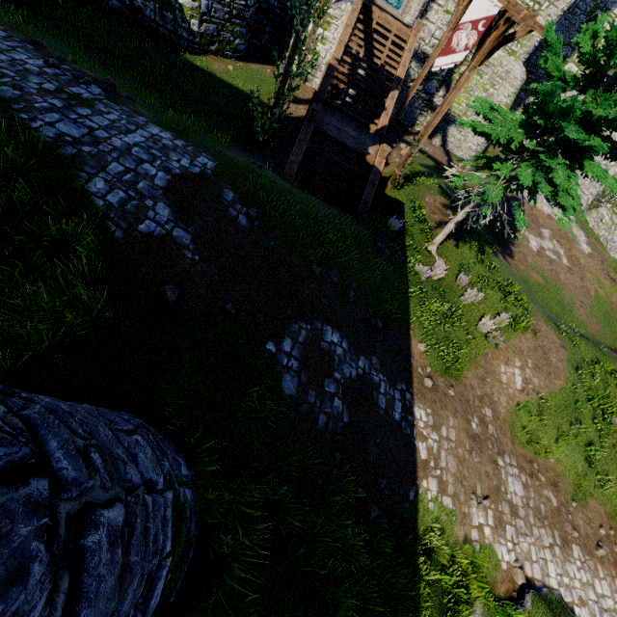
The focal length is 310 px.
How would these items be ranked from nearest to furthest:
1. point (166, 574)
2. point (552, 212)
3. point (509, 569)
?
point (166, 574) → point (509, 569) → point (552, 212)

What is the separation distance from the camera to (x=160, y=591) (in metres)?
2.87

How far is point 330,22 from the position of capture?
1738 cm

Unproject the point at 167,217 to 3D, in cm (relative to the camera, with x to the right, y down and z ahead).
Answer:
(-275, -177, 600)

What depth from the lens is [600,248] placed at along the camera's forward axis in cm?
2356

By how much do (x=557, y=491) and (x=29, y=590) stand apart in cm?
1384

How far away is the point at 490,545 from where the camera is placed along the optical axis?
26.6ft

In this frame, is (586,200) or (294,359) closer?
(294,359)

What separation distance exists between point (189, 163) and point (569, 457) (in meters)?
15.1

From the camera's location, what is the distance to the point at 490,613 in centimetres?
711

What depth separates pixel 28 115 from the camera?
540 cm

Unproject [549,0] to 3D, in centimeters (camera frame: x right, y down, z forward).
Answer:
(1379, -1766, 1769)

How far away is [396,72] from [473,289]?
34.9 ft

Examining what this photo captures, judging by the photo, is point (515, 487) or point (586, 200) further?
point (586, 200)

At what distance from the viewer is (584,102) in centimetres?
903

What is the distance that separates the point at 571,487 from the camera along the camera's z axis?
10414 millimetres

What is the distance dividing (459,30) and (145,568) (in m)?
14.1

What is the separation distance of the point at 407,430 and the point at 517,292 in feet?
31.0

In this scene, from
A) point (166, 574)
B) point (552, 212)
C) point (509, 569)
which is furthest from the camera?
point (552, 212)

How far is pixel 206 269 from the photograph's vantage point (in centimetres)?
608

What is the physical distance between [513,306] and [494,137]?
721 centimetres

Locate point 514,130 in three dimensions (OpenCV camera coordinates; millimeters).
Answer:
(6443, -5567, 9656)

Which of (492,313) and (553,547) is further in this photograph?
(492,313)
